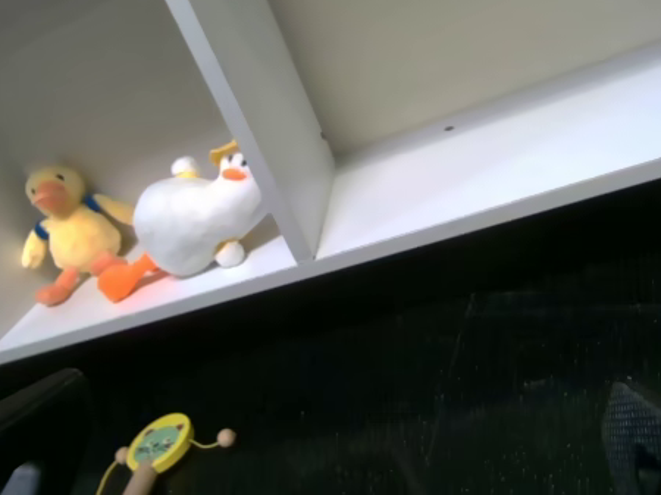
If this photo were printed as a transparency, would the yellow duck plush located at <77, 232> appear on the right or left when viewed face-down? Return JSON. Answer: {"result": "right"}
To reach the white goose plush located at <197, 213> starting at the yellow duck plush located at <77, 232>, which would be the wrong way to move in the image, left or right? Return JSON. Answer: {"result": "left"}
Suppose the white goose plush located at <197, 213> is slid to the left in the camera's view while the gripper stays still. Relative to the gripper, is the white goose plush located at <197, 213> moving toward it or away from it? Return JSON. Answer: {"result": "away from it"}
